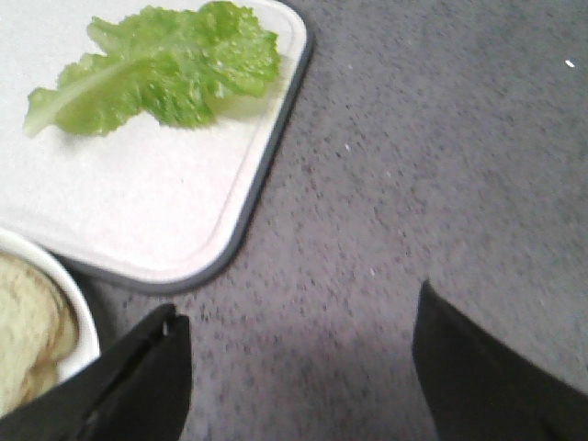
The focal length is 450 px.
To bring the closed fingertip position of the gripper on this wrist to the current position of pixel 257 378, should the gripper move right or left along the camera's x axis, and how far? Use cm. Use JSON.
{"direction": "left", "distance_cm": 2.0}

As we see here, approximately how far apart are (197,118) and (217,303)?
122 mm

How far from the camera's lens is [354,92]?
13.18 inches

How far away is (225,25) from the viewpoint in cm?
31.7

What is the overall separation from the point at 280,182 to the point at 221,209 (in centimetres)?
4.4

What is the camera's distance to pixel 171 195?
0.269m

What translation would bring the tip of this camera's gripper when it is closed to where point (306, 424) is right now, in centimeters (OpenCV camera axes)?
(0.4, 7.2, 10.4)

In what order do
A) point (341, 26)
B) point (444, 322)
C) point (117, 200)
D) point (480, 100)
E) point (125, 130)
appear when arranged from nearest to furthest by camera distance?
point (444, 322), point (117, 200), point (125, 130), point (480, 100), point (341, 26)

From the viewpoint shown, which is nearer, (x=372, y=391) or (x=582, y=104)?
(x=372, y=391)

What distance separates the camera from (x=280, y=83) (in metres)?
0.323

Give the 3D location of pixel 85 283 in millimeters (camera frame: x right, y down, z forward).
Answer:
(-109, 39, 242)

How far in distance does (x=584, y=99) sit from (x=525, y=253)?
0.159 m

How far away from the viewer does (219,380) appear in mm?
226

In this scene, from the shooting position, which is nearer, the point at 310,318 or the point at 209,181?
the point at 310,318

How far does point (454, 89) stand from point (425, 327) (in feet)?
0.929

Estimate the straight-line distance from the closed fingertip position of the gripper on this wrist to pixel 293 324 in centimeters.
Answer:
13.1

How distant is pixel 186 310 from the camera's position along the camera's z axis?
242 mm

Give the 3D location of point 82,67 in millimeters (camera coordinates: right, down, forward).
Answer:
(-133, -90, 289)

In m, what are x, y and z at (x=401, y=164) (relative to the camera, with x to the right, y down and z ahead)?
(0.075, -0.030, 0.305)

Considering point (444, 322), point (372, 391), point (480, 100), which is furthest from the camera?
point (480, 100)

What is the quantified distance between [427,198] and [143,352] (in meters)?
0.238

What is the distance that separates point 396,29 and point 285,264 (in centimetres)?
23.1

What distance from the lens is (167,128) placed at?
11.62 inches

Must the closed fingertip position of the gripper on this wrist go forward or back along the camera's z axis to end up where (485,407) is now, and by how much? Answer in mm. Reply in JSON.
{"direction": "back", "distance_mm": 39}

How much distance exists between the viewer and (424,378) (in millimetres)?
108

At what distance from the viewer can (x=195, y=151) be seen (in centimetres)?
28.7

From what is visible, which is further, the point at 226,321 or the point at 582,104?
the point at 582,104
